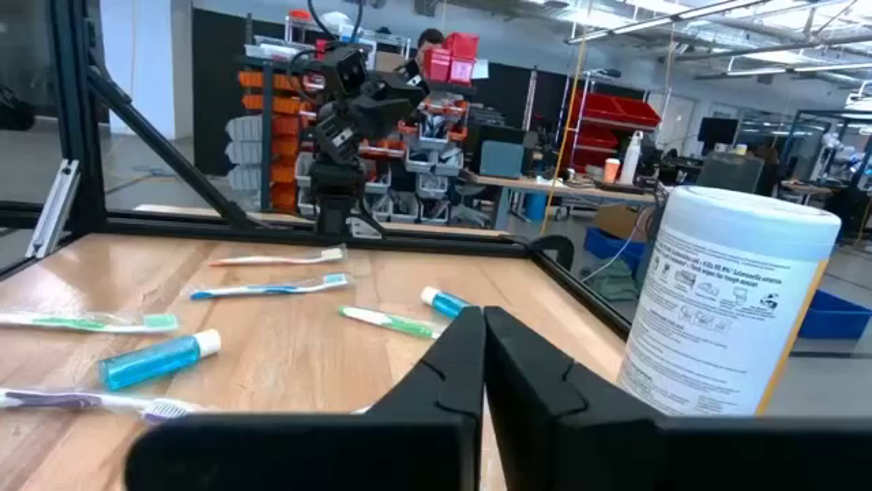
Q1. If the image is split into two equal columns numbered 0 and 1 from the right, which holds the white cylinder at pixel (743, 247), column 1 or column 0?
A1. Column 0

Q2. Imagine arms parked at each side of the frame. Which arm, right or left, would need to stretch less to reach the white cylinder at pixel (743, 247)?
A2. Right

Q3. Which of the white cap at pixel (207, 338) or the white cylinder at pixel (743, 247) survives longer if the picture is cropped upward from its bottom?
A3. The white cylinder

